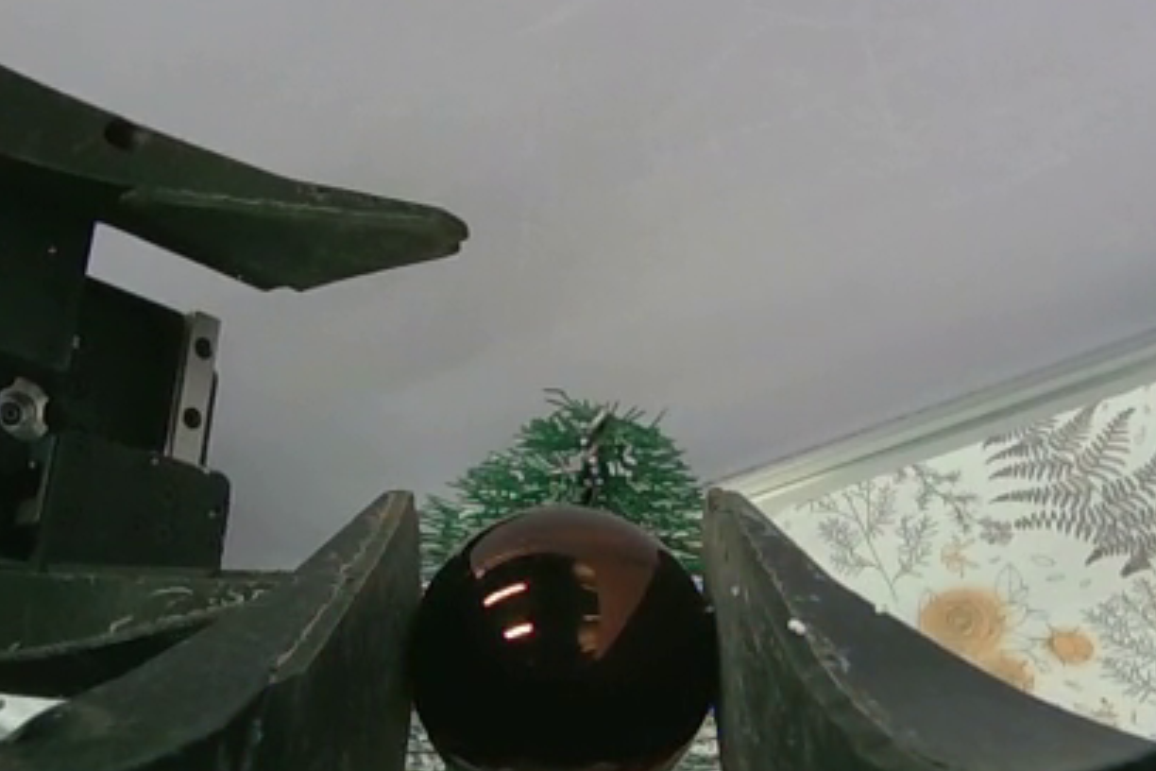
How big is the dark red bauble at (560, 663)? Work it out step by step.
Actual size ≈ 3.4 cm
Opposite edges: (455, 770), (669, 555)
Size in the image = sqrt((669 - 455)^2 + (770 - 555)^2) = 303 px
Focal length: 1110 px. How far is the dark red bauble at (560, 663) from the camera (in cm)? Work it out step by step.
Distance = focal length * actual size / size in the image = 1110 * 3.4 / 303 = 12.5 cm
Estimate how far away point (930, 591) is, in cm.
61.3
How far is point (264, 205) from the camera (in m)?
0.25
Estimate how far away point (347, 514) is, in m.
0.81
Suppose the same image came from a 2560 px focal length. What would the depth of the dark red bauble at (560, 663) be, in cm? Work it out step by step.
Distance = focal length * actual size / size in the image = 2560 * 3.4 / 303 = 28.7 cm
